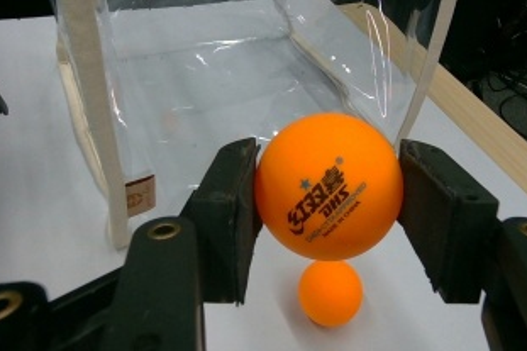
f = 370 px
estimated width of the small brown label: 1.5 cm
